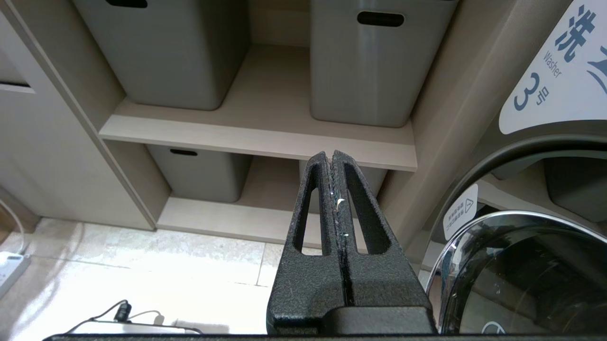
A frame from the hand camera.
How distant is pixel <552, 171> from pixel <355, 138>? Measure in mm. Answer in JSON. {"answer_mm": 428}
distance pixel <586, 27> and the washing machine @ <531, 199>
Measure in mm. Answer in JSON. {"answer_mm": 174}
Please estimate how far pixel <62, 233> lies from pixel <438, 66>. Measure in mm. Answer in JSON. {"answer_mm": 1193}
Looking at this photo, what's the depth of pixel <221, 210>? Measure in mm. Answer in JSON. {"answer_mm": 1043}
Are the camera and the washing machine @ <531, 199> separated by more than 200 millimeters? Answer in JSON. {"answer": true}
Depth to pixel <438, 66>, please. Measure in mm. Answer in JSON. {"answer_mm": 591}
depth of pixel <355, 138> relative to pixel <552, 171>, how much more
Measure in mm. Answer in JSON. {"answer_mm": 397}
